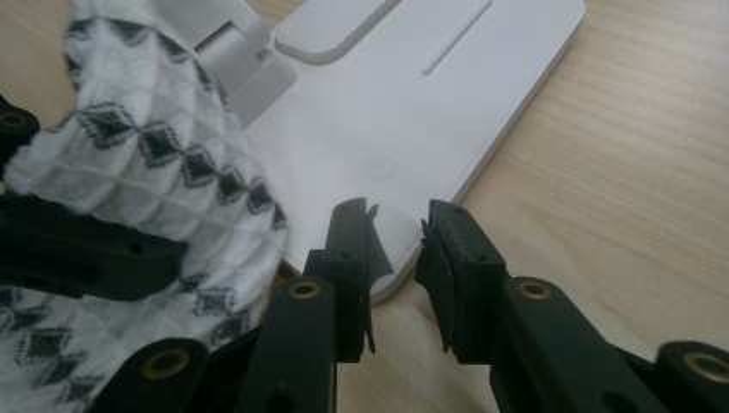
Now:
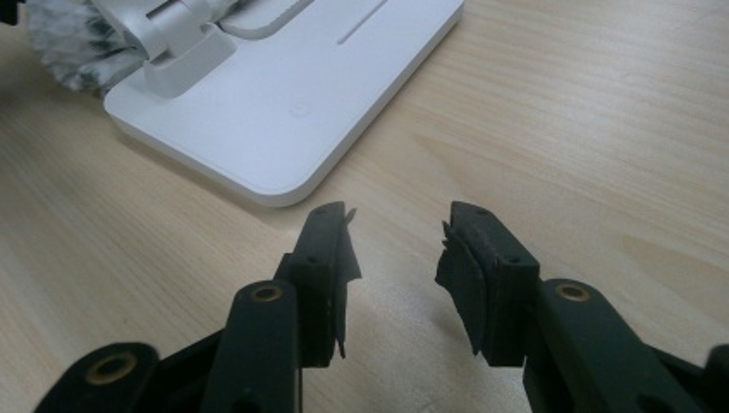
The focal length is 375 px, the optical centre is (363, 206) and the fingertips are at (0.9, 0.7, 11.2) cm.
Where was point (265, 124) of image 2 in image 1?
[337, 188]
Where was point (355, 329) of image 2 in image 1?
out of view
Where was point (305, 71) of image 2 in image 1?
[383, 112]
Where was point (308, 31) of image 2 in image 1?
[385, 55]
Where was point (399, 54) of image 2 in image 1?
[505, 91]
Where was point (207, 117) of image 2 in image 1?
[265, 173]
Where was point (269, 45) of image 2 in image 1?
[337, 73]
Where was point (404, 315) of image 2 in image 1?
out of view
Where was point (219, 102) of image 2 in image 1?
[278, 152]
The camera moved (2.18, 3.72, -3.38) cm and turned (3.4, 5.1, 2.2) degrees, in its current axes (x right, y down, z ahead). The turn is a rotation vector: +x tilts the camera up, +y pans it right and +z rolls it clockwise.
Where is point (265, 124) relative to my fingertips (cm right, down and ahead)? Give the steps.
Same point in image 1: (337, 188)
Lens distortion: small
With the camera's turn undone = (337, 188) rotated by (-3.4, -5.1, -2.2) degrees = (303, 212)
Parallax in y = 212 - 124 = 88 px
Pixels from centre = 212 - 206 = 6 px
Depth = (focal length * move down - pixels from centre * move ahead) / parallax = (375 * 3.72 - 6 * (-3.38)) / 88 = (1395 - (-20.28)) / 88 = 1415.28 / 88 = 16.1 cm
Right of the camera = (x - centre x) * depth / focal length = (265 - 363) * 16.1 / 375 = -4.2 cm
Down from the camera = (y - centre y) * depth / focal length = (124 - 206) * 16.1 / 375 = -3.5 cm
From the fingertips = (right, down, depth) - fingertips = (-4.2, -3.5, 16.1) - (0.9, 0.7, 11.2) = (-5.1, -4.2, 4.9) cm
Would closing now pinch that exact spot? no
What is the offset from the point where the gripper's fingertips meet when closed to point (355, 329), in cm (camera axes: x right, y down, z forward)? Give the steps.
Same point in image 1: out of view, so can't triangulate
Depth: about 12.1 cm
Right of the camera = (x - centre x) * depth / focal length = (355 - 363) * 12.1 / 375 = -0.3 cm
Down from the camera = (y - centre y) * depth / focal length = (329 - 206) * 12.1 / 375 = 4.0 cm
From the fingertips = (right, down, depth) - fingertips = (-0.3, 4.0, 12.1) - (0.9, 0.7, 11.2) = (-1.2, 3.3, 0.9) cm
Would closing now pinch that exact spot? no
